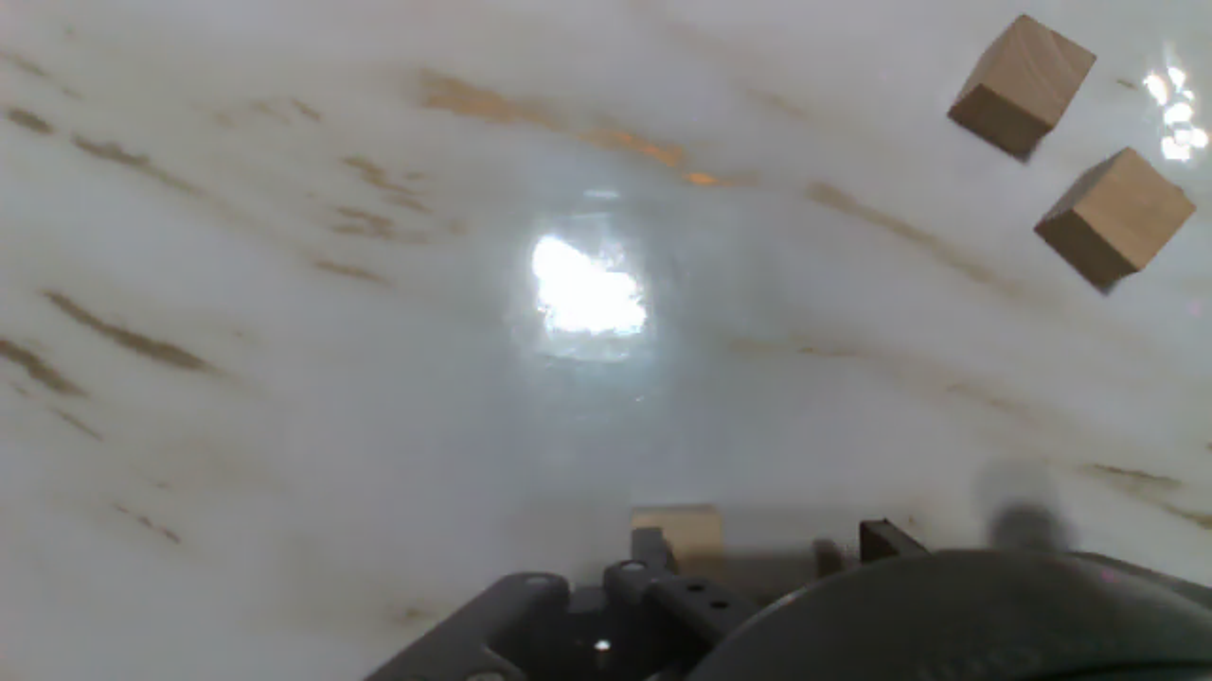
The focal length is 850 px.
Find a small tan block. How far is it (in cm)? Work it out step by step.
Location: (1033, 67)
Opposite edges: (979, 60), (1063, 111)
Span in pixels = √((1063 − 979)² + (111 − 60)²) = 98 px
True span ≈ 3.3 cm
Depth = focal length × true span / span in pixels = 850 × 3.3 / 98 = 28.6 cm
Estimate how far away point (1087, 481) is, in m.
0.305
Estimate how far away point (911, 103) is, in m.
0.317
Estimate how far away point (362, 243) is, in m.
0.319
